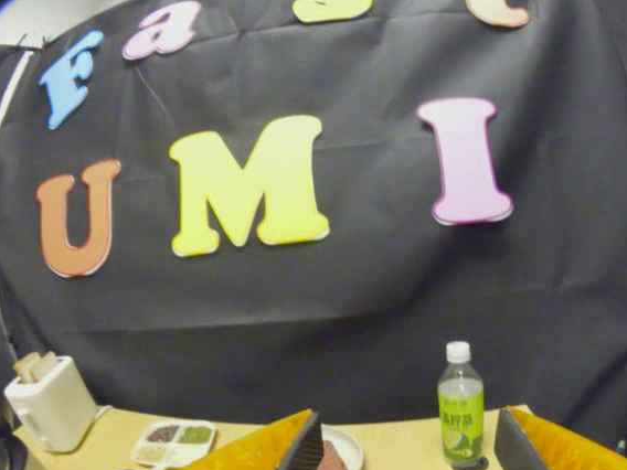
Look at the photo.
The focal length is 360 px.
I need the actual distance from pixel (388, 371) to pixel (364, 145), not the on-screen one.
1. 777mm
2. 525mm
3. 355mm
2. 525mm
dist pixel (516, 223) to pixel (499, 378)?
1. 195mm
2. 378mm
2. 378mm
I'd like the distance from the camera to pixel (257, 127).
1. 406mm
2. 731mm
2. 731mm
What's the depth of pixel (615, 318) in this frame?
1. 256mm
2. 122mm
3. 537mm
3. 537mm
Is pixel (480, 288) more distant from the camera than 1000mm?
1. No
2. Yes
1. No
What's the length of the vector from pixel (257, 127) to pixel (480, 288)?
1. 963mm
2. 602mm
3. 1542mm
2. 602mm
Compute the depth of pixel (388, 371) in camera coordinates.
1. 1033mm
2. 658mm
2. 658mm
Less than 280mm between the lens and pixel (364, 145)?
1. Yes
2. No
2. No
